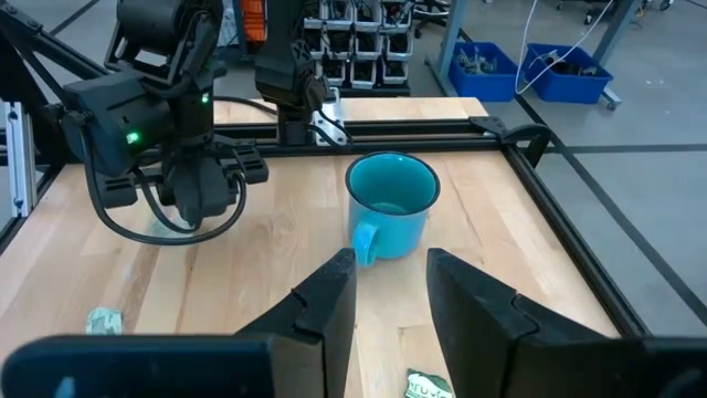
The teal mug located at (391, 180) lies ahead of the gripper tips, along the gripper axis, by 0.352 meters.
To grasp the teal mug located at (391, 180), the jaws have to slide right.
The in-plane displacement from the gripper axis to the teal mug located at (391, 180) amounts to 0.037 meters right and 0.084 meters down.
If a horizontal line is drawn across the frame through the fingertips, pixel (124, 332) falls below it.
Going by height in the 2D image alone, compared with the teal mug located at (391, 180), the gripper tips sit lower.
